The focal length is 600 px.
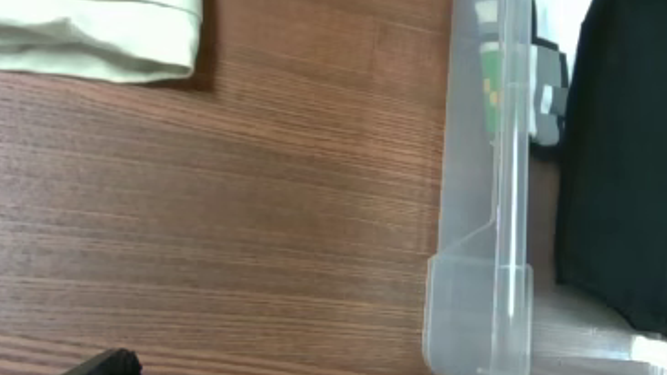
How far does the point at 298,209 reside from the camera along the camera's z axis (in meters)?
0.36

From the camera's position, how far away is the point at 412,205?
37.3 centimetres

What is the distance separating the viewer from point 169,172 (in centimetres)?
34.9

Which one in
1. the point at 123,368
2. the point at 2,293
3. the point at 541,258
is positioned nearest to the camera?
the point at 123,368

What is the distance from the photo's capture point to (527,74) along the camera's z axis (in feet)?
0.81

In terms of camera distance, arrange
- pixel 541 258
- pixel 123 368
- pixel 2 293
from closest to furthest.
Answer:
1. pixel 123 368
2. pixel 2 293
3. pixel 541 258

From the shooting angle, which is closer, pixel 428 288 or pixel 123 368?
pixel 123 368

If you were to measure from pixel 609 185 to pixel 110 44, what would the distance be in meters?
0.29

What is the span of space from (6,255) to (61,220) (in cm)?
2.9

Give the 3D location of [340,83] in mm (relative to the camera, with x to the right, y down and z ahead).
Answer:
(6, -66, 380)

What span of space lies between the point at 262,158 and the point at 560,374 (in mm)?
232

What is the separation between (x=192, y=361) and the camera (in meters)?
0.33

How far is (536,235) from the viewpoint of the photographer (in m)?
0.38

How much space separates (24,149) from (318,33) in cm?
17.6

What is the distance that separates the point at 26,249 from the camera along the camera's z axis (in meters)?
0.33

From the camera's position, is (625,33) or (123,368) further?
(625,33)

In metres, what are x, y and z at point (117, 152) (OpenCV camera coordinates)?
(-0.115, -0.019, 0.346)

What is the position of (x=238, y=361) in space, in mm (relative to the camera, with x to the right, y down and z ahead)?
(-49, 93, 335)

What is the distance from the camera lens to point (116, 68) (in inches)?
13.74

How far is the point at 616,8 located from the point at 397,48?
0.14m

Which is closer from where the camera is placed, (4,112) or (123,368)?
(123,368)

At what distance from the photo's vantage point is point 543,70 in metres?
0.36

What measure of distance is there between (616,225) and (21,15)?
0.34 meters
